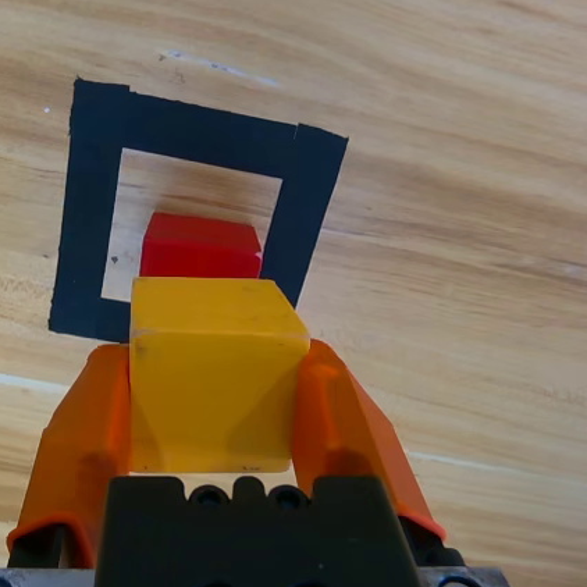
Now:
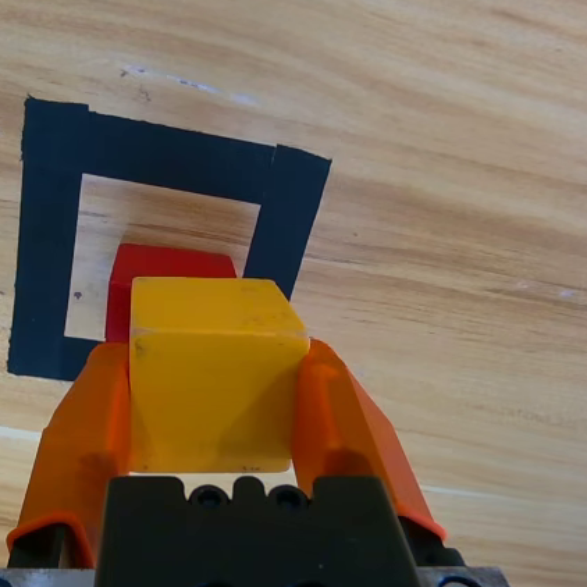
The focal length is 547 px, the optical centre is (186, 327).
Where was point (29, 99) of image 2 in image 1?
[78, 80]
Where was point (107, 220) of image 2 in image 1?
[143, 191]
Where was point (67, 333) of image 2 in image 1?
[103, 294]
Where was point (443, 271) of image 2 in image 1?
[452, 246]
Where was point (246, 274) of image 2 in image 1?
[267, 246]
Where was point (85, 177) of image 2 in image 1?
[125, 151]
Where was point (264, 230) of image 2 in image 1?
[285, 203]
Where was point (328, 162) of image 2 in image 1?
[345, 140]
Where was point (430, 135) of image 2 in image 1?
[440, 116]
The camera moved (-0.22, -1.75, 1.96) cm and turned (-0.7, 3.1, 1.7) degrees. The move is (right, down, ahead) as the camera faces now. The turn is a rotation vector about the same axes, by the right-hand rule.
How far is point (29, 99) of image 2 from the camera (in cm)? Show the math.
In image 1: (78, 80)
Lens distortion: small
Without the rotation = (78, 80) rotated by (0.7, -3.1, -1.7) degrees = (39, 73)
Parallax in y = 73 - 99 = -26 px
Pixels from centre = 73 - 327 = -254 px
Depth = (focal length * move down - pixels from centre * move ahead) / parallax = (547 * (-1.75) - (-254) * 1.96) / (-26) = (-957.25 - (-497.84)) / (-26) = -459.41 / (-26) = 17.7 cm
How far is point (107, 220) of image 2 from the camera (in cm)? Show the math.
In image 1: (143, 191)
Lens distortion: small
Without the rotation = (143, 191) rotated by (0.7, -3.1, -1.7) degrees = (109, 185)
Parallax in y = 185 - 220 = -35 px
Pixels from centre = 185 - 327 = -142 px
Depth = (focal length * move down - pixels from centre * move ahead) / parallax = (547 * (-1.75) - (-142) * 1.96) / (-35) = (-957.25 - (-278.32)) / (-35) = -678.93 / (-35) = 19.4 cm
